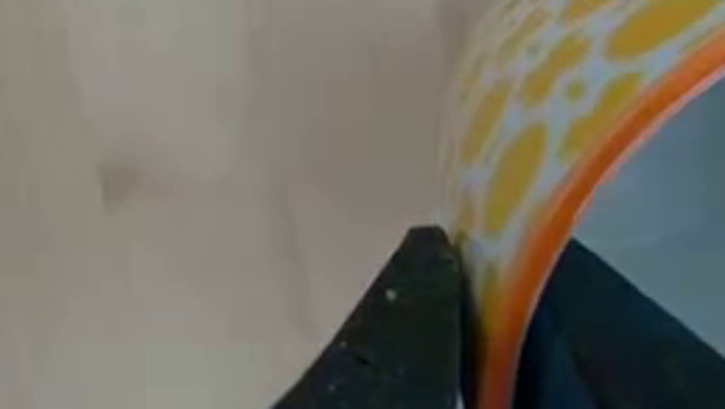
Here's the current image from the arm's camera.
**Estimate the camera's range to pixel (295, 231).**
23.8 cm

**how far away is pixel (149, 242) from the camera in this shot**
23.9 cm

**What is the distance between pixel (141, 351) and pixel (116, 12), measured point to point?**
8.9 cm

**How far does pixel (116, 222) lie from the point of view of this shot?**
23.8 cm

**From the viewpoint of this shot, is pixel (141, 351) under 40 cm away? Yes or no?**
yes

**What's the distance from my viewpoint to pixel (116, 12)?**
22.7 cm

